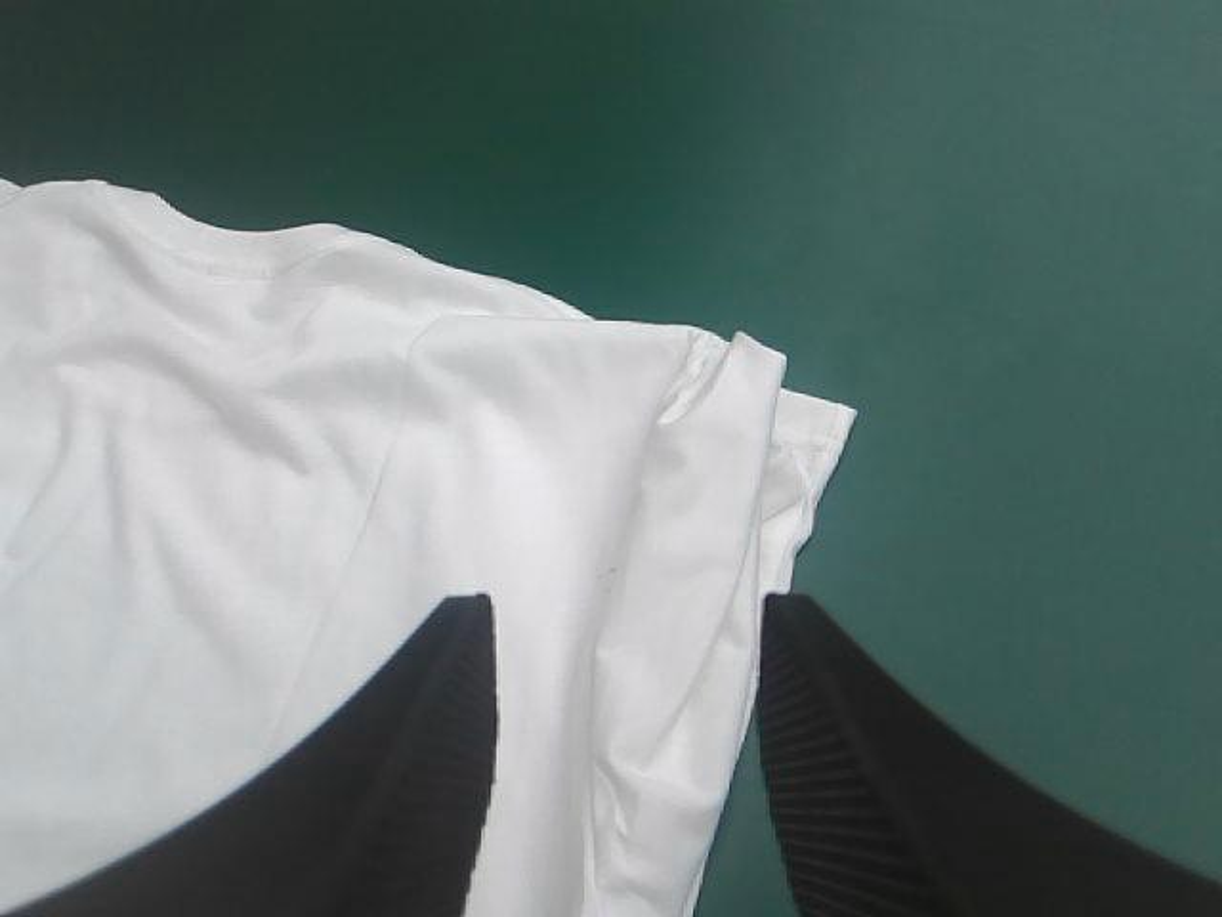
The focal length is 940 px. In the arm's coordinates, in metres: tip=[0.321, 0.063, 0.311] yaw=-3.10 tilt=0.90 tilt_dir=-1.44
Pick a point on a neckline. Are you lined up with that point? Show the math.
Neckline: pixel (251, 247)
Spot straight below the gripper: (681, 850)
Gap right in the image ≈ -0.210 m
Gap up in the image ≈ 0.278 m
Image right, in the arm's axes = (cos(yaw), sin(yaw)) = (cos(-3.10), sin(-3.10)) = (-0.999, -0.042)
Image up, in the arm's axes = (-sin(yaw), cos(yaw)) = (0.042, -0.999)
Move = gap right × image right + gap up × image up = -0.210 × (-0.999, -0.042) + 0.278 × (0.042, -0.999) = (0.221, -0.269) m
Goal = tip + move = (0.321, 0.063) + (0.221, -0.269) = (0.542, -0.206) m
Distance to move = √(0.221² + (-0.269)²) = 0.348 m
Lined up (within 0.02 m)? 0.348 ≥ 0.02, so no
